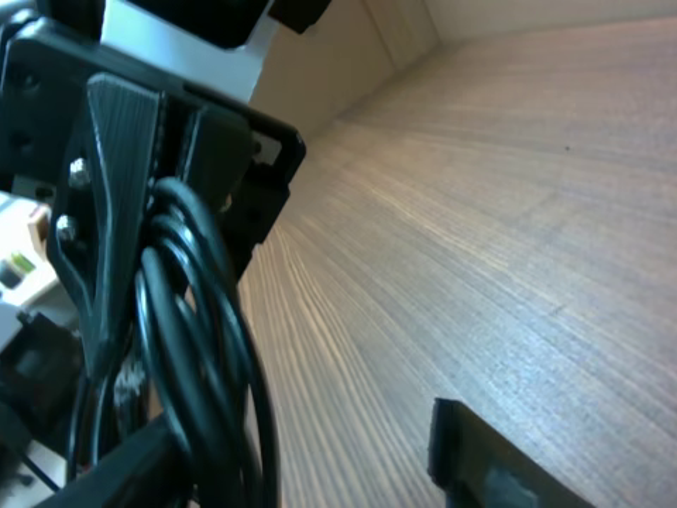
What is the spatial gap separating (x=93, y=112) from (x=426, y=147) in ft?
1.77

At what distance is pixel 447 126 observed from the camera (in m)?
0.63

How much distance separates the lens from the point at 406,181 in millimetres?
568

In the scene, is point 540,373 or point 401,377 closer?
point 540,373

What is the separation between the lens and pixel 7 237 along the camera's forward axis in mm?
2081

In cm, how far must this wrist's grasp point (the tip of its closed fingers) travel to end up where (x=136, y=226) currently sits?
6.1

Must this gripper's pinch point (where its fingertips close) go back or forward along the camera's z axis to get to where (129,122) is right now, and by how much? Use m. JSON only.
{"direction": "forward", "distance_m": 0.021}

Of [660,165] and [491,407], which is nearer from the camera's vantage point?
[491,407]

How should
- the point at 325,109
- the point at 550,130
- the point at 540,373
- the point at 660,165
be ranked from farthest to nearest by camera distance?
the point at 325,109
the point at 550,130
the point at 660,165
the point at 540,373

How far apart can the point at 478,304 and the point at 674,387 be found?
0.14 metres

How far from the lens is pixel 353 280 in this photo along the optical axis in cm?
47.0

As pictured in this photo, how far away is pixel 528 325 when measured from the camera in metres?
0.32

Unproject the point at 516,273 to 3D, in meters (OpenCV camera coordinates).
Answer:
(0.138, 0.015, 0.359)

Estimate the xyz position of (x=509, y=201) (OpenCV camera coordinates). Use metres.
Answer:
(0.159, -0.049, 0.431)

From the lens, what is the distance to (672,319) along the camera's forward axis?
26.8cm

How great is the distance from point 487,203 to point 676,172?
0.15 m

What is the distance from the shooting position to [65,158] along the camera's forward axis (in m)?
0.14

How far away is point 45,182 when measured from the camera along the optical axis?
0.15 metres

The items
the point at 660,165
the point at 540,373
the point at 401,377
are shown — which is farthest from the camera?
the point at 660,165

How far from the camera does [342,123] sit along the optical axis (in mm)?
890

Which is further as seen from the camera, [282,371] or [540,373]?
[282,371]

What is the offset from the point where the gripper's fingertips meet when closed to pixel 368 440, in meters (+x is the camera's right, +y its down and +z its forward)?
(0.024, 0.093, 0.219)

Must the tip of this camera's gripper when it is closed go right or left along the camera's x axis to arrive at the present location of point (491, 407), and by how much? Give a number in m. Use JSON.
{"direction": "right", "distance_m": 0.098}

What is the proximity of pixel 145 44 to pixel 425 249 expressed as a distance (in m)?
0.34

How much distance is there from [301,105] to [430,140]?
1.269 feet

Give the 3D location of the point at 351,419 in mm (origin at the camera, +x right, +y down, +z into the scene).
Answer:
(10, 121, 336)

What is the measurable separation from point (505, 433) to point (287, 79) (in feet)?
2.60
